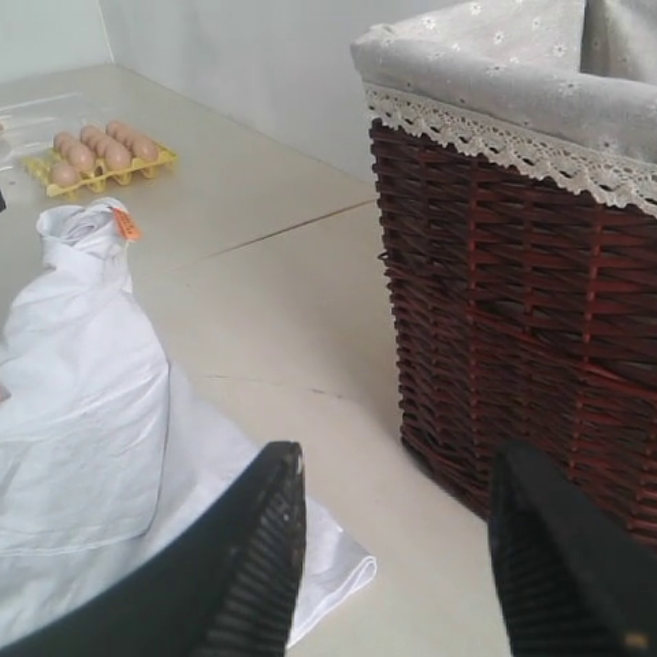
In the direction the gripper is pointing, how far off is the basket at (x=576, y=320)?

25.0 cm

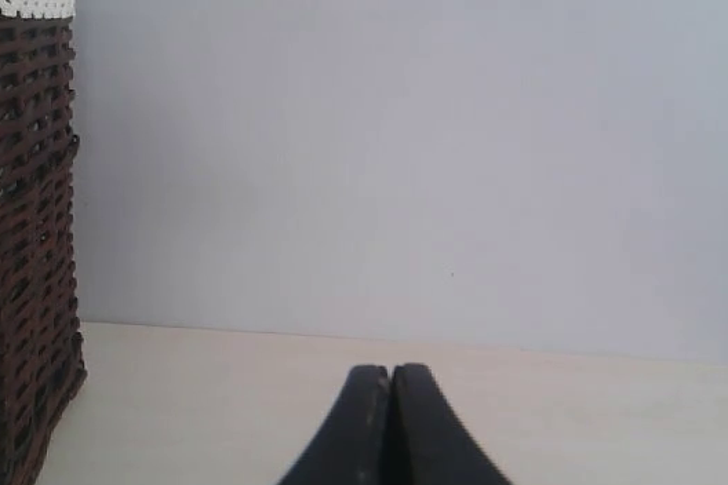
In the direction the gripper is pointing, how far off is the basket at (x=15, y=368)?

27.0 cm

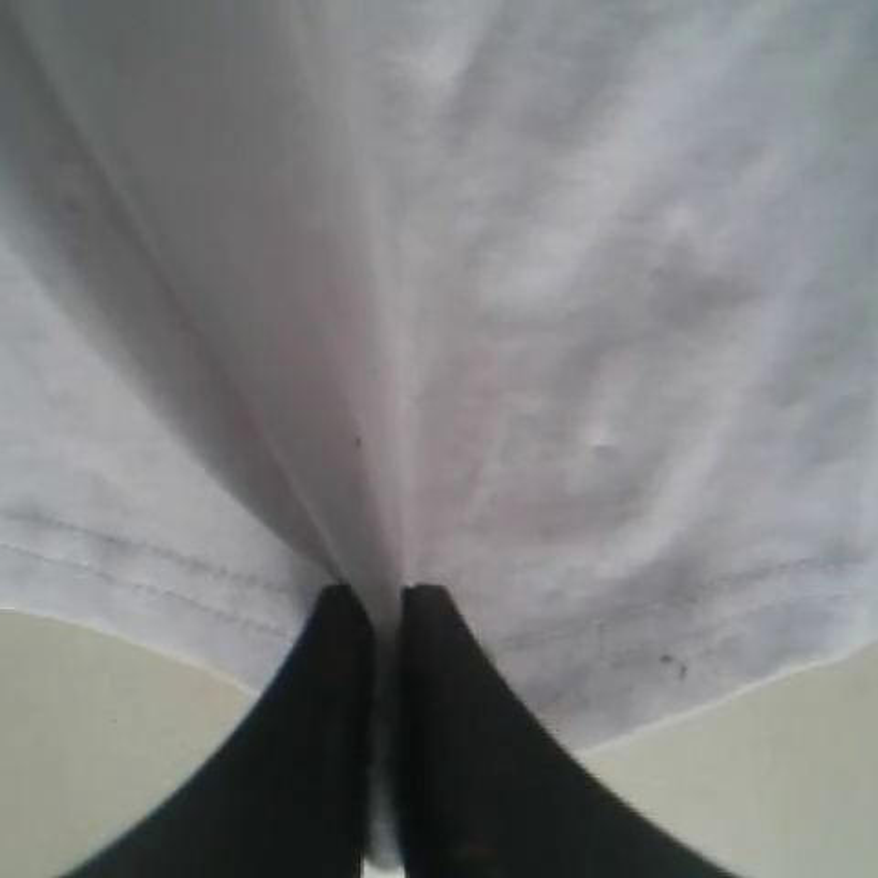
In the direction the gripper is pointing, how far off is the cloth at (x=549, y=310)?

4.9 cm

